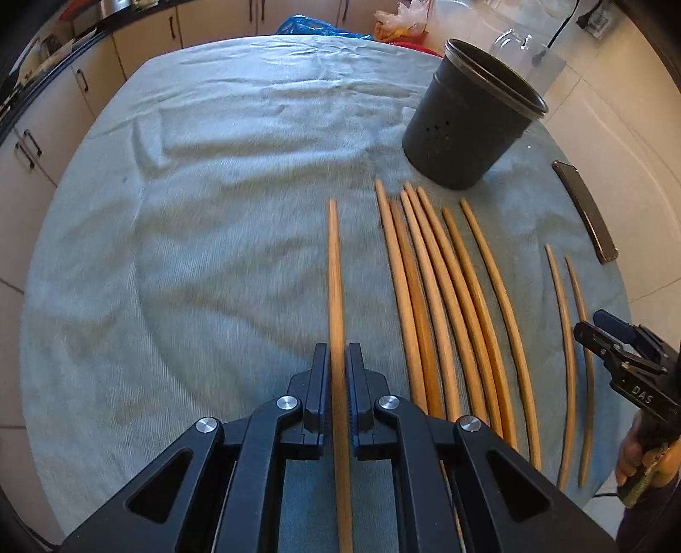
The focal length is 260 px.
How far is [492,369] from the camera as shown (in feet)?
0.43

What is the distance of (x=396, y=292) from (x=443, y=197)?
0.300ft

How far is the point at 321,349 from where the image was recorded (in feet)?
0.38

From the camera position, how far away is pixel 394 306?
0.14 m

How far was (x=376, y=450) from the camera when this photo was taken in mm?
64

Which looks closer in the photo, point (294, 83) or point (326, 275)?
point (326, 275)

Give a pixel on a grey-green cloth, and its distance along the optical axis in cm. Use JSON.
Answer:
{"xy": [192, 213], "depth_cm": 14.2}

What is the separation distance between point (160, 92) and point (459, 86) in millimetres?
302

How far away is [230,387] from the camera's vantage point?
0.375ft

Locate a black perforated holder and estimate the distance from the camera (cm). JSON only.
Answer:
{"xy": [469, 128], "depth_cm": 13.0}

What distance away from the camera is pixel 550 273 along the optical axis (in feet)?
0.58

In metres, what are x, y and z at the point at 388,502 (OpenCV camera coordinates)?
(0.027, 0.120, 0.104)

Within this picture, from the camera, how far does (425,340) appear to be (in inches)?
5.32

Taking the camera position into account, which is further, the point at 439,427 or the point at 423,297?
the point at 423,297

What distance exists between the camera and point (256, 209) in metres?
0.15

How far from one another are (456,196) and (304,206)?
0.12 m

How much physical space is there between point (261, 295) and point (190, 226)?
6.5 cm

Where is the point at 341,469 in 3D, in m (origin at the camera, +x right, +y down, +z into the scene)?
(0.001, 0.091, 0.105)

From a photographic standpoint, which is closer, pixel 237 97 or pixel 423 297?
pixel 423 297
